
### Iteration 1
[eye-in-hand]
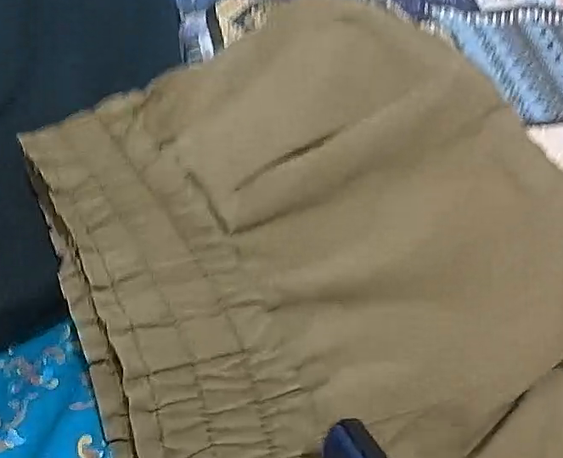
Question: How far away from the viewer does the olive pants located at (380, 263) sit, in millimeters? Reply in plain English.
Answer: The olive pants located at (380, 263) lies at roughly 182 mm from the camera.

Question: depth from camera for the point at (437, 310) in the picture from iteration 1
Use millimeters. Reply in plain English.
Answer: The point at (437, 310) in the picture from iteration 1 appears at a camera distance of 174 mm.

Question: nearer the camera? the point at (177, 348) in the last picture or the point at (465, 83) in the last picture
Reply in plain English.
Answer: Comparing the point at (177, 348) in the last picture and the point at (465, 83) in the last picture, the smaller distance from the camera belongs to the point at (177, 348) in the last picture.


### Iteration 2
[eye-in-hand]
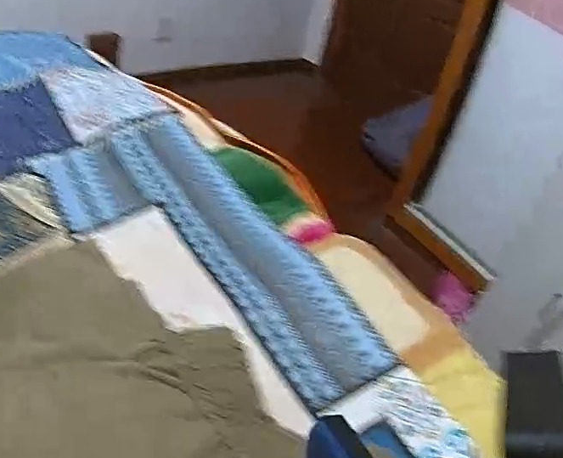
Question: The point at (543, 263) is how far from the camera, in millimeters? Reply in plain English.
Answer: The depth of the point at (543, 263) is 972 mm.

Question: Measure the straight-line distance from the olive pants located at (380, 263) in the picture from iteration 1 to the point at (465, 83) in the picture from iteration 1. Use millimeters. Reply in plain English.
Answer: The segment joining the olive pants located at (380, 263) in the picture from iteration 1 and the point at (465, 83) in the picture from iteration 1 has a length of 115 mm.

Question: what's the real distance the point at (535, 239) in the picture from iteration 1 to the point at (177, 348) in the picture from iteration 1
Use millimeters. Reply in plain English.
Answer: The vector from the point at (535, 239) in the picture from iteration 1 to the point at (177, 348) in the picture from iteration 1 has a length of 148 mm.

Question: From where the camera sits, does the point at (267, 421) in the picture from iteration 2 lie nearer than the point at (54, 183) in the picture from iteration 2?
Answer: yes

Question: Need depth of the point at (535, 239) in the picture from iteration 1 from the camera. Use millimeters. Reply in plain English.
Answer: Seen from the camera, the point at (535, 239) in the picture from iteration 1 lies at a depth of 197 mm.

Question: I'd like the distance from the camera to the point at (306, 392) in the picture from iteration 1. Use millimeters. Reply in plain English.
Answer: The camera sees the point at (306, 392) in the picture from iteration 1 at a depth of 145 mm.

